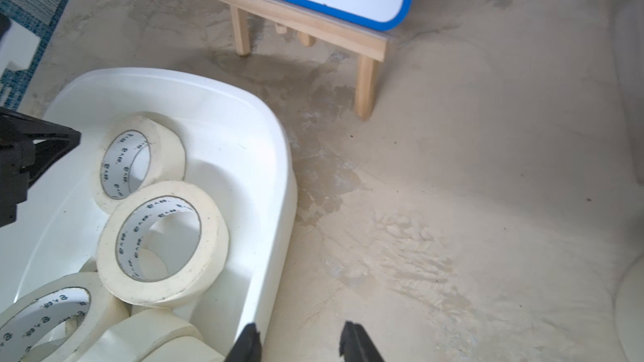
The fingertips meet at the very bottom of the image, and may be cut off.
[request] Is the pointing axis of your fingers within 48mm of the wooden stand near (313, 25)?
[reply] no
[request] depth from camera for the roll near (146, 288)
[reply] 249mm
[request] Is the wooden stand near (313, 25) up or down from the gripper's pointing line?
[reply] up
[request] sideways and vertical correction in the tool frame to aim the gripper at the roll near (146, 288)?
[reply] left 141mm, then down 102mm
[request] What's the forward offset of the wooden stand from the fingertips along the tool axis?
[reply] 195mm
